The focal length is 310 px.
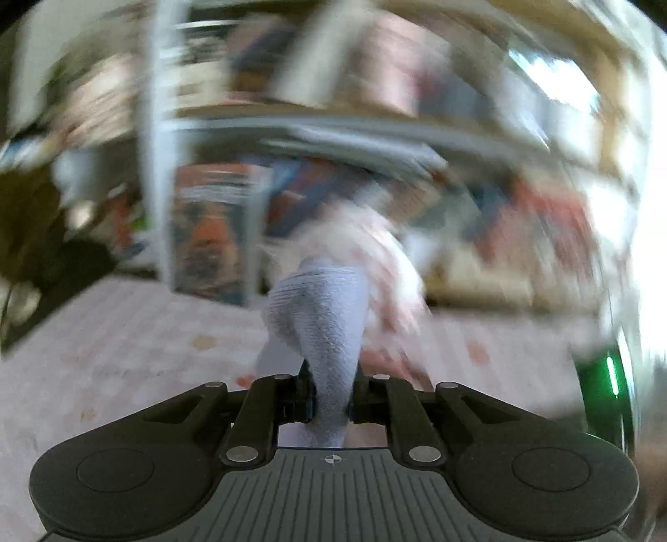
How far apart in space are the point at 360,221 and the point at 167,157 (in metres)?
0.366

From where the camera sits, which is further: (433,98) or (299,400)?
(433,98)

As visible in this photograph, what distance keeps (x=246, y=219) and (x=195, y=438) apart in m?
0.431

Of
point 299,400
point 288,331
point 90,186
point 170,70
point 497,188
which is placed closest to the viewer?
point 299,400

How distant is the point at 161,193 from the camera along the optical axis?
18.79 inches

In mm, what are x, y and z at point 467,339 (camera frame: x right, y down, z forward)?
(197, 77, 430)

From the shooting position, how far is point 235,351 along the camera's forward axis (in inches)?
15.56

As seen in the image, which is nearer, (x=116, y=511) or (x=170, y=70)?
(x=116, y=511)

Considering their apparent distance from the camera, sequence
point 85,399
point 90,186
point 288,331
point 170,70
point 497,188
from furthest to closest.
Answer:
point 90,186 → point 497,188 → point 170,70 → point 85,399 → point 288,331

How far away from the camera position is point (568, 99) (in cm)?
33.3

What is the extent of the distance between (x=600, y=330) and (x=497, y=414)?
1.918ft

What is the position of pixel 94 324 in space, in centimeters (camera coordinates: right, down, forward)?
(-41.3, 6.4, 41.7)

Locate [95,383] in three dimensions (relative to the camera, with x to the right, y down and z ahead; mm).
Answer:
(-314, 126, 307)

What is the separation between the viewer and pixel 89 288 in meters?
0.513

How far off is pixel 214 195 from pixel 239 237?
82 mm

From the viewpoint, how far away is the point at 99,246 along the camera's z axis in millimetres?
562

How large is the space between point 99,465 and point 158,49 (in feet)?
1.965

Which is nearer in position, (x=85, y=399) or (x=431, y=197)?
(x=85, y=399)

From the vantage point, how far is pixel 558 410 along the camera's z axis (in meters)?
0.293

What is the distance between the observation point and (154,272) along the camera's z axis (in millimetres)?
594

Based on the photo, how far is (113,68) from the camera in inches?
14.45

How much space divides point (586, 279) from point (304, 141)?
640 mm

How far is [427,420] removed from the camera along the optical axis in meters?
0.072
